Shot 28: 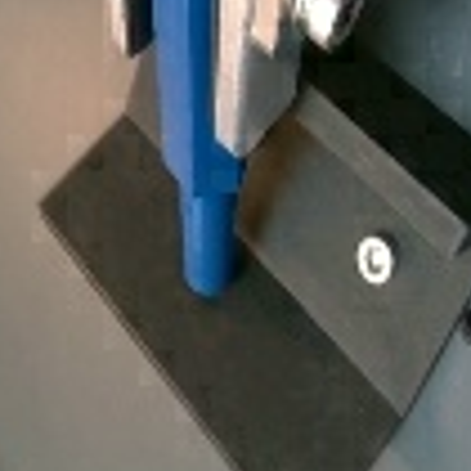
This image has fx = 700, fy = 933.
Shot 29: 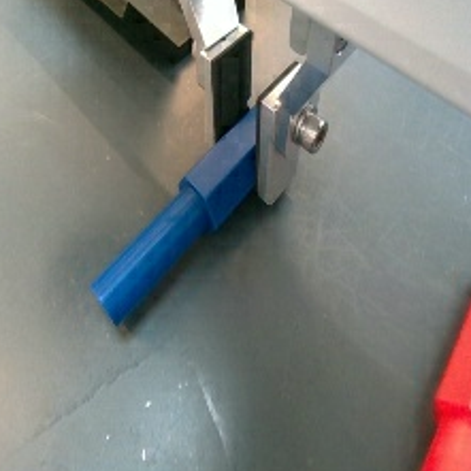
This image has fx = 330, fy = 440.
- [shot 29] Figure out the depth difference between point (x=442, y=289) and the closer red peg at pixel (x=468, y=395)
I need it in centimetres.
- 3.4 centimeters.
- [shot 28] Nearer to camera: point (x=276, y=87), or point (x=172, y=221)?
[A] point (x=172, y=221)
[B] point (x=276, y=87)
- B
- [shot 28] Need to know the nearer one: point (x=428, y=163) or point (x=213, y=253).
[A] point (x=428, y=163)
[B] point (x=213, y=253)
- A
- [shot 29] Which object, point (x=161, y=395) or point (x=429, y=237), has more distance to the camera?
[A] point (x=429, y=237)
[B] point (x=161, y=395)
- A
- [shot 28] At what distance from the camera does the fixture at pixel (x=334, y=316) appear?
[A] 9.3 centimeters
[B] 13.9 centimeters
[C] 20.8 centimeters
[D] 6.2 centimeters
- C
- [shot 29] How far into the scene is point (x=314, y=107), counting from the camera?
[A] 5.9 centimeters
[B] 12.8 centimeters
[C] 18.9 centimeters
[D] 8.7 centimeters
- B
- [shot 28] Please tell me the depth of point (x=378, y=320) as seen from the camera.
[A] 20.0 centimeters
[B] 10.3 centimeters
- A
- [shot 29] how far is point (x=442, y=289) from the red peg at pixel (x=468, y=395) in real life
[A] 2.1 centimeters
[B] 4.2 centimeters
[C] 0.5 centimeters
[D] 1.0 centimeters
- B
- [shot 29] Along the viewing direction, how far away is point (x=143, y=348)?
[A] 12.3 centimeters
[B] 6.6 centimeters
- A
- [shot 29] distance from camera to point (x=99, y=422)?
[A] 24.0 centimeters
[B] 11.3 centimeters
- B
